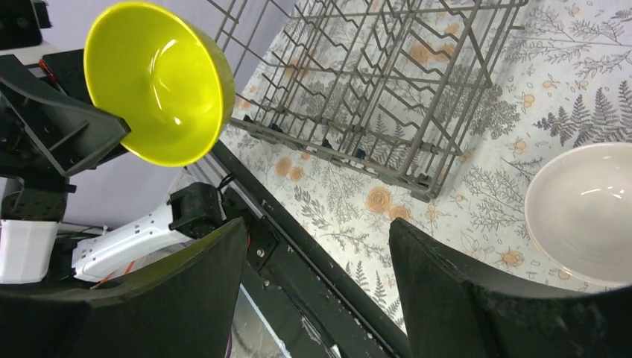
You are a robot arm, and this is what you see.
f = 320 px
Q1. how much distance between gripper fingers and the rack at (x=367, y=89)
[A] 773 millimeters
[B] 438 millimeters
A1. [B]

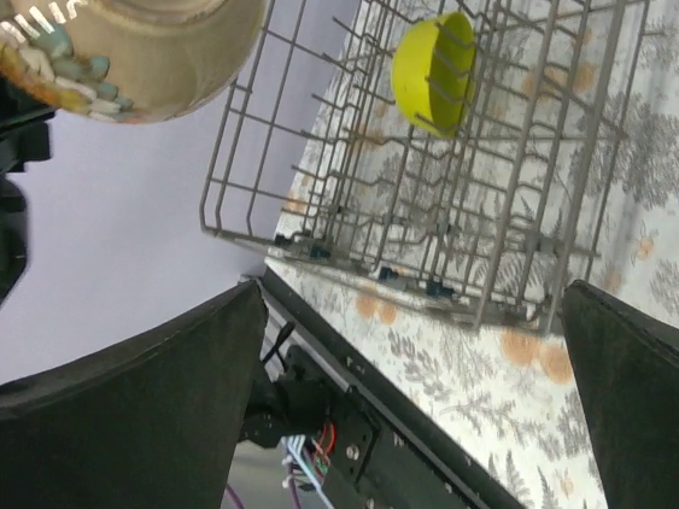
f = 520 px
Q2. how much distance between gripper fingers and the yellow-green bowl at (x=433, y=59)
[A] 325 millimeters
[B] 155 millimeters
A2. [A]

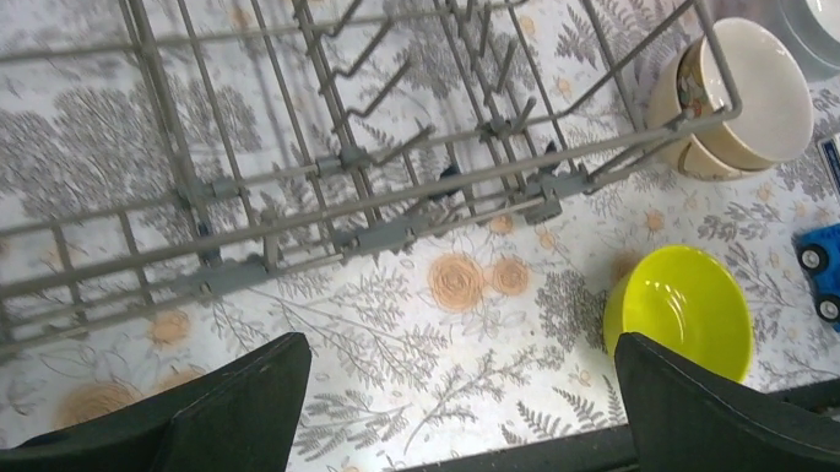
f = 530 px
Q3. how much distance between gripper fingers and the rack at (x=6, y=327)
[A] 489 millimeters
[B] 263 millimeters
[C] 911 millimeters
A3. [B]

